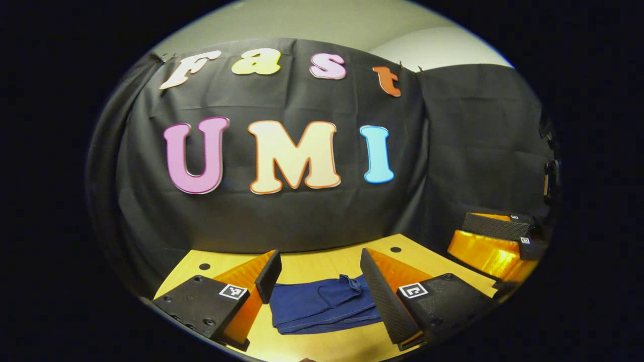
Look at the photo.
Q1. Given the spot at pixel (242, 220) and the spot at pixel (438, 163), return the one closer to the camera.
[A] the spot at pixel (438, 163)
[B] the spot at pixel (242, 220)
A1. [B]

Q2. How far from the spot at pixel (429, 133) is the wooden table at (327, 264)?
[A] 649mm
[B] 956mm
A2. [B]

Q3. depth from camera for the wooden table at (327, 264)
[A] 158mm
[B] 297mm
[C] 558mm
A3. [C]

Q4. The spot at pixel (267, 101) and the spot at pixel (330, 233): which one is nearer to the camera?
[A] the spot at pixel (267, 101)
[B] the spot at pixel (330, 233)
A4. [A]

